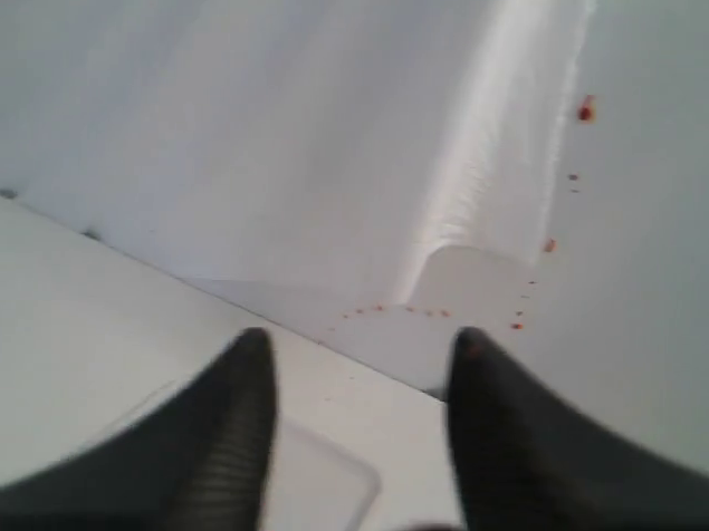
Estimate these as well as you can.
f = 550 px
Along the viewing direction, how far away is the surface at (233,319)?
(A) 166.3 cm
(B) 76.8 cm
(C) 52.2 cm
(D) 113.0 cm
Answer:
(B) 76.8 cm
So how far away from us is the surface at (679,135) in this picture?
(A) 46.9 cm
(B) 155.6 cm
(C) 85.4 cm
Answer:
(A) 46.9 cm
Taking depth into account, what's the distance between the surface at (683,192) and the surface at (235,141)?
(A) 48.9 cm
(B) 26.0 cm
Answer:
(A) 48.9 cm
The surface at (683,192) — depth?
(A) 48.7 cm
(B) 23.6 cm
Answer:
(A) 48.7 cm
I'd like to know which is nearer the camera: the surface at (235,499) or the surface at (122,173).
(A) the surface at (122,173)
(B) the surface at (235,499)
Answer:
(B) the surface at (235,499)
